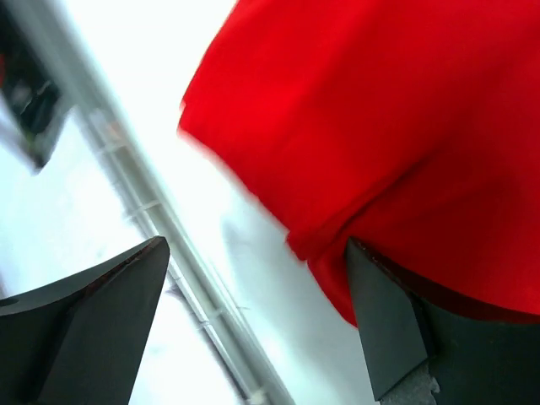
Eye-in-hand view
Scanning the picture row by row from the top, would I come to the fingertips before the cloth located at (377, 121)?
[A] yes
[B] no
B
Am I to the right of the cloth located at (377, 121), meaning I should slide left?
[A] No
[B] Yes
A
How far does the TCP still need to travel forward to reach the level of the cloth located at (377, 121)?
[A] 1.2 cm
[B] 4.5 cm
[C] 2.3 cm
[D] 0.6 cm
C
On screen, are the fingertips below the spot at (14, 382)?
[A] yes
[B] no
B
